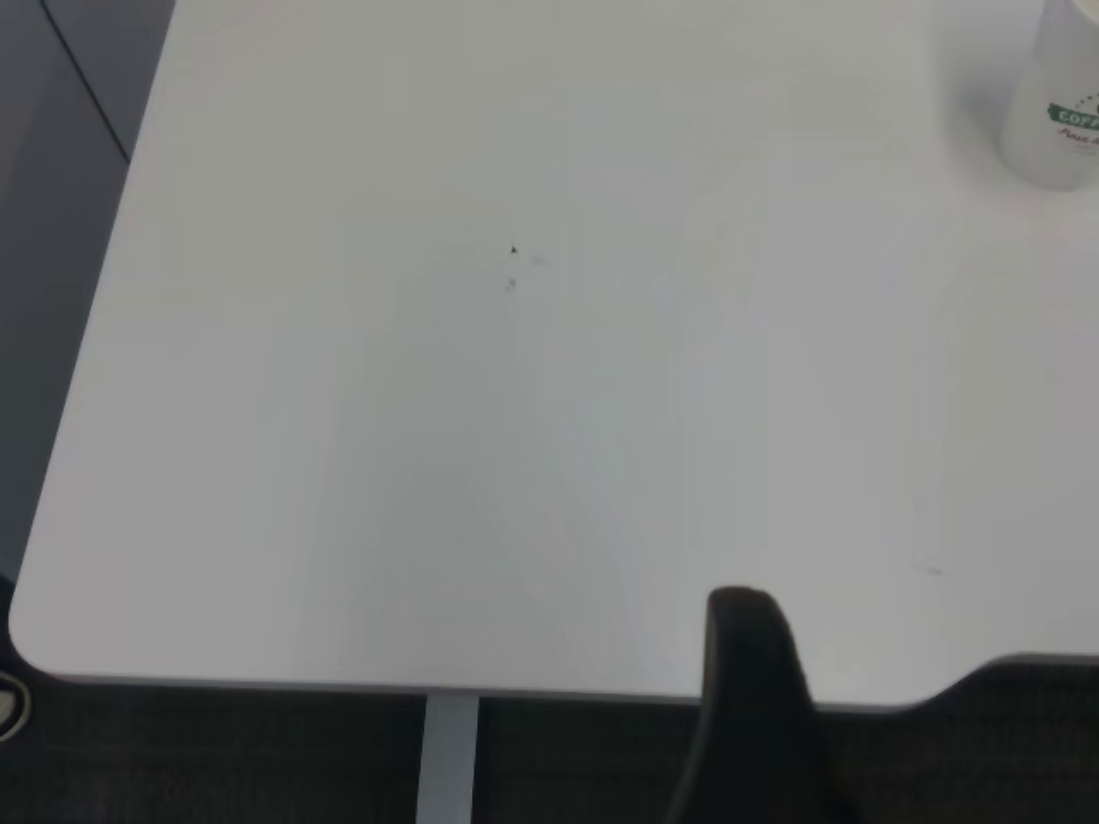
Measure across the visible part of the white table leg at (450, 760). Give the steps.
Real span ≈ 6.5 cm
Edge pixels: (422, 758), (475, 762)
Span in pixels = √((475 − 422)² + (762 − 758)²) = 53 px
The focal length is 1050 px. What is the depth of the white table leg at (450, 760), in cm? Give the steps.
Depth = focal length × real span ÷ span in pixels = 1050 × 6.5 ÷ 53 = 128.8 cm
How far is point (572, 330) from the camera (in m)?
0.566
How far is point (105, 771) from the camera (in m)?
1.314
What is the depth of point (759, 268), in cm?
58.2
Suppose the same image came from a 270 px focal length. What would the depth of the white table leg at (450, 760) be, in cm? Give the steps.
Depth = focal length × real span ÷ span in pixels = 270 × 6.5 ÷ 53 = 33.1 cm
